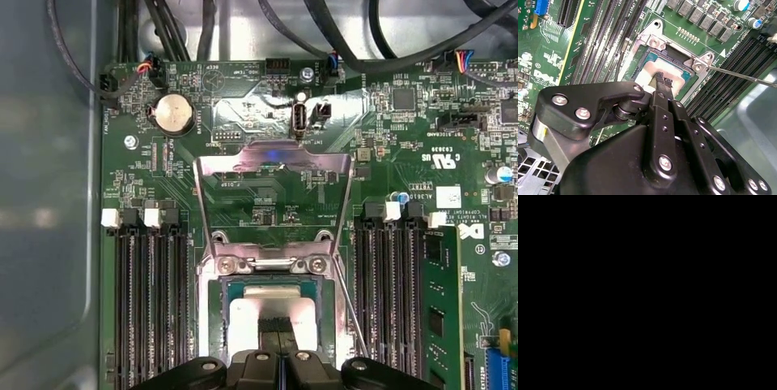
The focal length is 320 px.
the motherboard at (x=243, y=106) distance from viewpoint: 17.2 cm
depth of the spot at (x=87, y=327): 15.9 cm
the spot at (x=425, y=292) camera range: 15.9 cm
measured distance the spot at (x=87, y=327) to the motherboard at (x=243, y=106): 13.8 cm
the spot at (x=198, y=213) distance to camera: 16.9 cm
